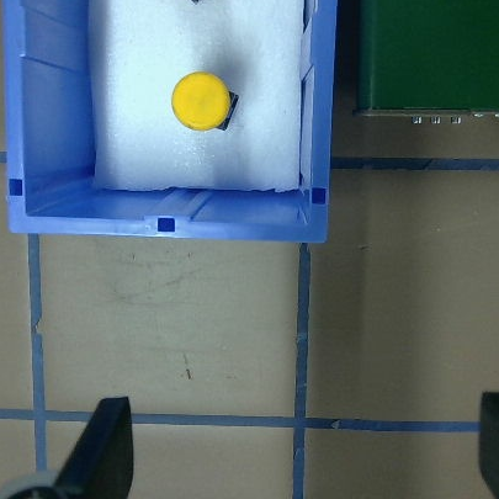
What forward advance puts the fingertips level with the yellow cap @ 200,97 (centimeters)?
~22.9 cm.
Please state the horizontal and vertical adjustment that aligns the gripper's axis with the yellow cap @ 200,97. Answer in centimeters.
Left 5.2 cm; up 10.3 cm.
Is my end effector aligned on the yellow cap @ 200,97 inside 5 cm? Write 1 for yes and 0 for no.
0
